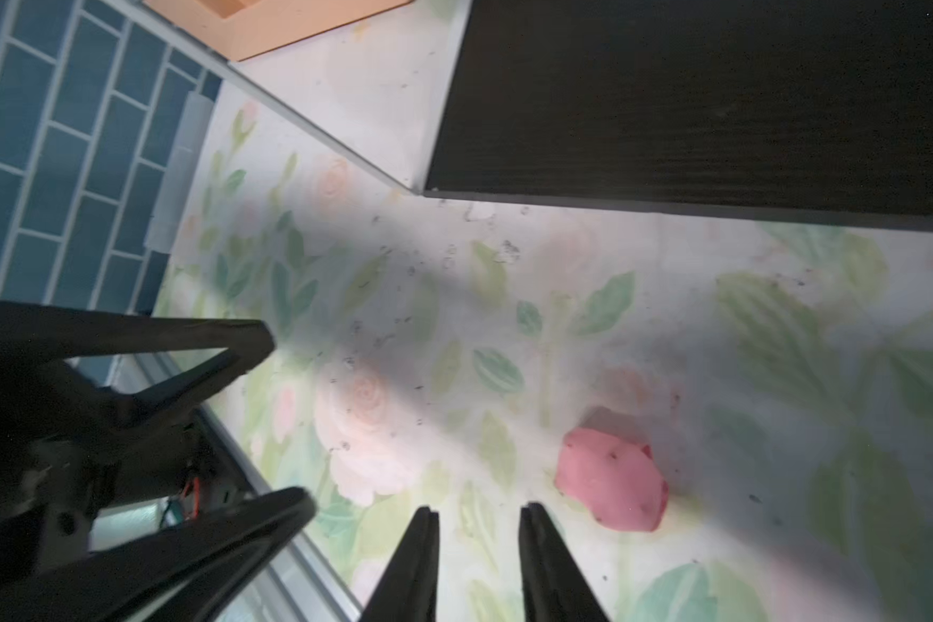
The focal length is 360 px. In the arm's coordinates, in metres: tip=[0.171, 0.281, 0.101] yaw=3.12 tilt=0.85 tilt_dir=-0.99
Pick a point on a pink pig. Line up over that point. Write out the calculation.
Pink pig: pixel (608, 474)
Spot straight below the gripper: (573, 465)
Offset right in the image ≈ 0.016 m
Offset up in the image ≈ -0.001 m
Image right, in the arm's axes = (cos(yaw), sin(yaw)) = (cos(3.12), sin(3.12)) = (-1.000, 0.022)
Image up, in the arm's axes = (-sin(yaw), cos(yaw)) = (-0.022, -1.000)
Move = offset right * image right + offset up * image up = 0.016 * (-1.000, 0.022) + (-0.001) * (-0.022, -1.000) = (-0.016, 0.001) m
Target = tip + move = (0.171, 0.281) + (-0.016, 0.001) = (0.155, 0.282) m
Length of the move = sqrt((-0.016)^2 + 0.001^2) = 0.016 m
Lined up already (within 0.02 m)? 0.016 < 0.02, so yes
